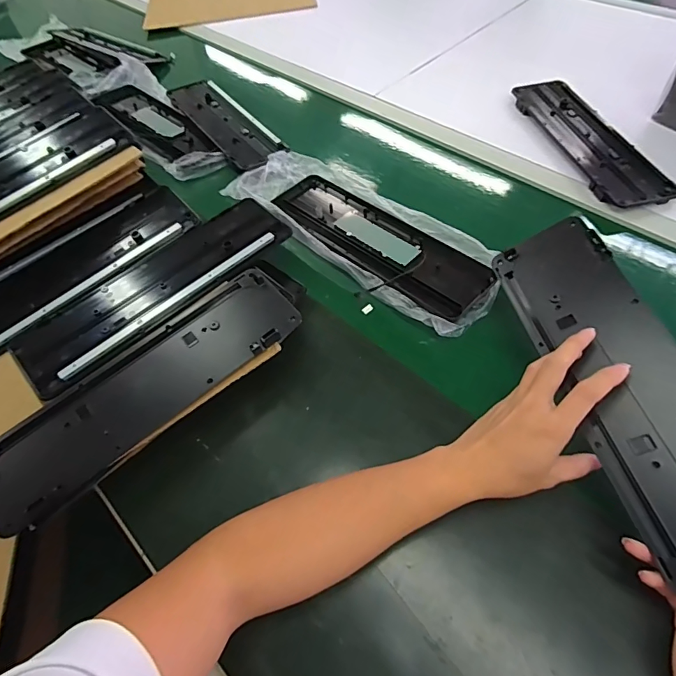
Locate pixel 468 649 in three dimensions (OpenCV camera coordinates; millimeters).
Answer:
(109, 260, 367)

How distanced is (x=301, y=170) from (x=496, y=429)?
541mm

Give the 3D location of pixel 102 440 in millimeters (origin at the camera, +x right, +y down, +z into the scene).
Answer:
(-236, 103, 440)

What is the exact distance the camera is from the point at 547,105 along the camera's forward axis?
800 millimetres

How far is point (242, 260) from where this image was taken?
568 millimetres

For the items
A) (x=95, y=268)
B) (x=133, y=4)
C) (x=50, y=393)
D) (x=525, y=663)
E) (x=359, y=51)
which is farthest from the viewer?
(x=133, y=4)

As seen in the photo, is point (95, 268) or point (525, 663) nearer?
point (525, 663)

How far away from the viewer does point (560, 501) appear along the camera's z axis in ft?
1.37

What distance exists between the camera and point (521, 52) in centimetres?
119.0

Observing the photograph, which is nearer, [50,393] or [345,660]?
[345,660]

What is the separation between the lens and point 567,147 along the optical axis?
73.0 cm

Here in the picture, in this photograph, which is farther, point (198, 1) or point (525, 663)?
point (198, 1)

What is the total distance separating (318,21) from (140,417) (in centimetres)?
131.7

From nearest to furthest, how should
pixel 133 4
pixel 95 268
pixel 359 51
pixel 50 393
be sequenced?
pixel 50 393, pixel 95 268, pixel 359 51, pixel 133 4

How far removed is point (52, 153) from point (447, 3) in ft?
3.89

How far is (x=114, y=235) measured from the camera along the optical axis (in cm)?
60.4

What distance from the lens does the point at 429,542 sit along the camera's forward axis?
0.41 metres

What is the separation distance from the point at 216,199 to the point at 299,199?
0.17 meters

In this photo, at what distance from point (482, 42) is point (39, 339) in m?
1.29

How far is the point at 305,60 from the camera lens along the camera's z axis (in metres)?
1.32

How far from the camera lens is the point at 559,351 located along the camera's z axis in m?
0.41

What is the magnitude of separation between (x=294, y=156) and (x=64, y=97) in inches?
14.46

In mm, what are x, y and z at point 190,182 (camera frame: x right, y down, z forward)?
(-258, -272, 770)
